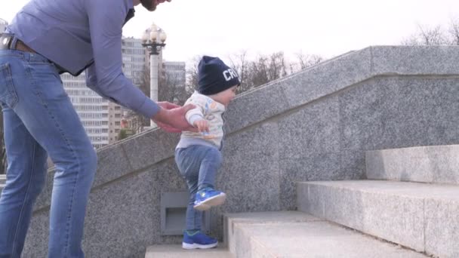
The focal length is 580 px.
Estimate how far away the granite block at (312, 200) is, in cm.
396.5
